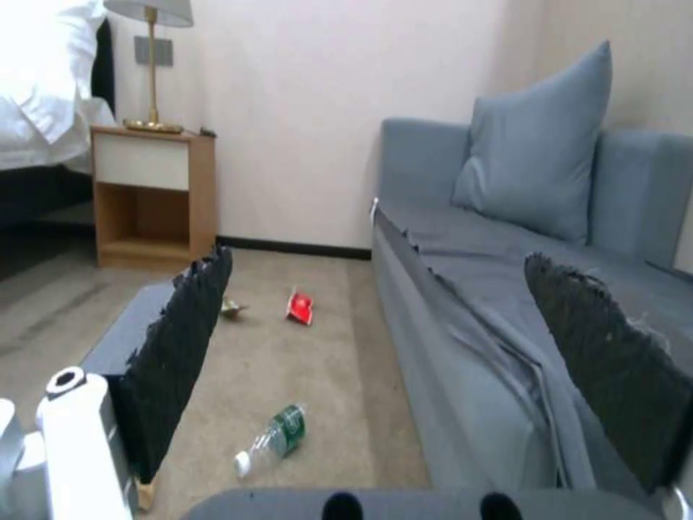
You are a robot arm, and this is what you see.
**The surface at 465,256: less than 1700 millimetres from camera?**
Yep

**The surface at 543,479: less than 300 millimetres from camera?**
Nope

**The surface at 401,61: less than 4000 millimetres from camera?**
Yep

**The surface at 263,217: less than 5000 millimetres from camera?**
Yep

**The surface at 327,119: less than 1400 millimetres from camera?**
Nope

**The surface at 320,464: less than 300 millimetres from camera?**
Nope

